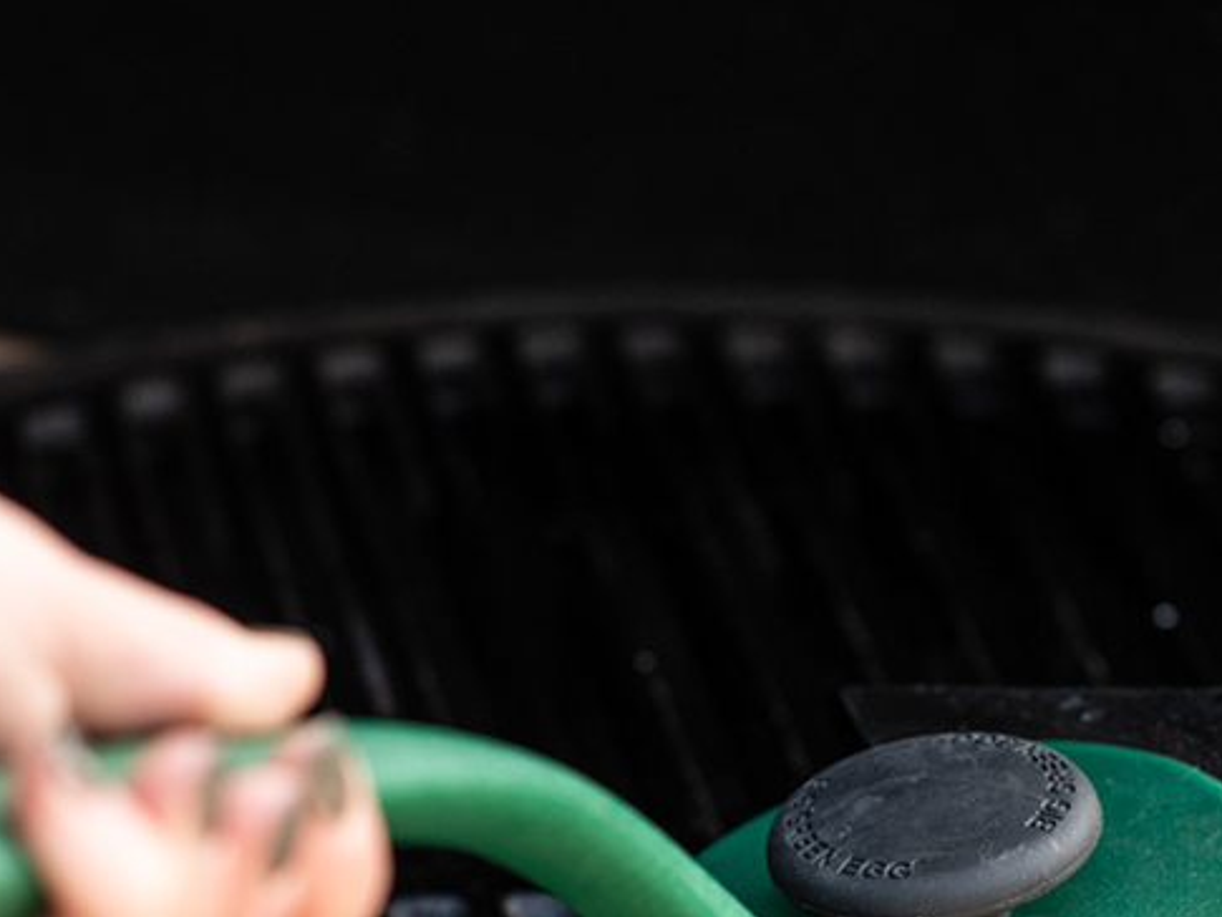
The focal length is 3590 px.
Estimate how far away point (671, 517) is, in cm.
81.4
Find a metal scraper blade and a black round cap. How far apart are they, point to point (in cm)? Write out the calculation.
Metal scraper blade: at (1109, 719), depth ≈ 66.7 cm
Black round cap: at (936, 832), depth ≈ 58.6 cm
Difference across the image ≈ 4.1 cm
Depth difference = 66.7 − 58.6 = 8.1 cm
Straight-line distance = √(difference across the image² + depth difference²) = √(4.1² + 8.1²) = 9.1 cm
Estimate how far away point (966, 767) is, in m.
0.60
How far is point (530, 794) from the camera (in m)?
0.50
